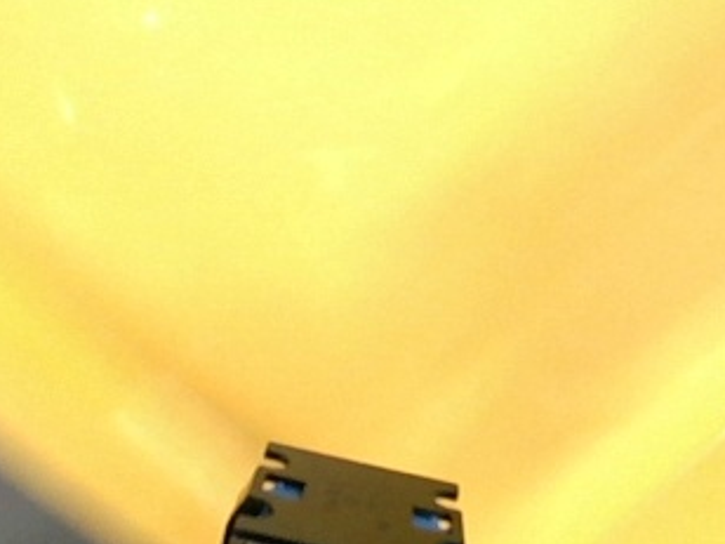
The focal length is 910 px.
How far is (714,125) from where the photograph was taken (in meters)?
0.249

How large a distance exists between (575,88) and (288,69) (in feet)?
0.245

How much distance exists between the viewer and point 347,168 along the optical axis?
0.233m

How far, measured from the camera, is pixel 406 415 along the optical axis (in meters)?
0.254

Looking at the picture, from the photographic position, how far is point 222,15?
0.217 m

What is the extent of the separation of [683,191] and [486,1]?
0.253 ft

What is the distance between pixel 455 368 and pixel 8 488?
0.410 feet

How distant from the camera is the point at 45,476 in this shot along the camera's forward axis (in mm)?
241

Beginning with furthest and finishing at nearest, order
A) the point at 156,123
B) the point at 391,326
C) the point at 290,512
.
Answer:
1. the point at 391,326
2. the point at 156,123
3. the point at 290,512

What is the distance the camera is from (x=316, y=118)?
228mm

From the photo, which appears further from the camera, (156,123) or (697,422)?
(697,422)

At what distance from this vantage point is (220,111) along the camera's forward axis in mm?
223

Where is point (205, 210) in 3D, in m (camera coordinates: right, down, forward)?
(-0.039, -0.015, 0.229)

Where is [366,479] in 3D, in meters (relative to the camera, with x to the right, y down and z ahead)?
(0.001, 0.035, 0.153)

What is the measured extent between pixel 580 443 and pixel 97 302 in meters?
0.143

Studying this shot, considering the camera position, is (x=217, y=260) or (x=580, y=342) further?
(x=580, y=342)

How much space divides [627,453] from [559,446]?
2.3 centimetres

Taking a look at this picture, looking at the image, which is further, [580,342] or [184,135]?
[580,342]

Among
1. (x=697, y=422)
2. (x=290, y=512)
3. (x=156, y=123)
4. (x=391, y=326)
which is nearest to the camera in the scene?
(x=290, y=512)

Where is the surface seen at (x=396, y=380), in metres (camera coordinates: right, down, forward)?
(0.009, 0.030, 0.251)

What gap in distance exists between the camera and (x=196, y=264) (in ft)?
0.762

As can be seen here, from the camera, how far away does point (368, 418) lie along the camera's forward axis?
0.253 m

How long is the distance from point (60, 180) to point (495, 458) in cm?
14.2
